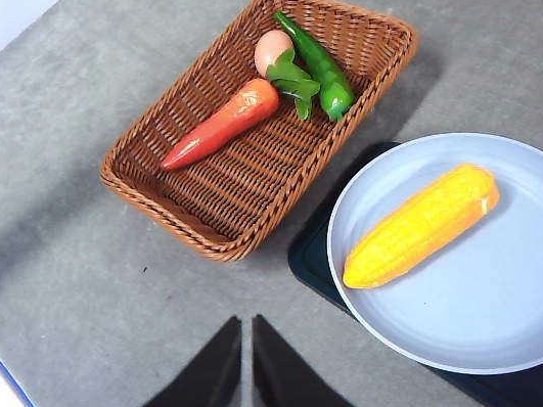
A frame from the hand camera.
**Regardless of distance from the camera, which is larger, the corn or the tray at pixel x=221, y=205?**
tray

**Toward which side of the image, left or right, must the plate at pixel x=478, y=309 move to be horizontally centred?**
left

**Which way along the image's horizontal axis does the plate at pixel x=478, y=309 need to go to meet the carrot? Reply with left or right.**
left

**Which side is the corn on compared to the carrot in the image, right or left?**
right

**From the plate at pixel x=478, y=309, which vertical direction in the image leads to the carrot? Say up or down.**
up

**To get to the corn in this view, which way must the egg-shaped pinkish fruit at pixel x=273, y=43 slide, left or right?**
right

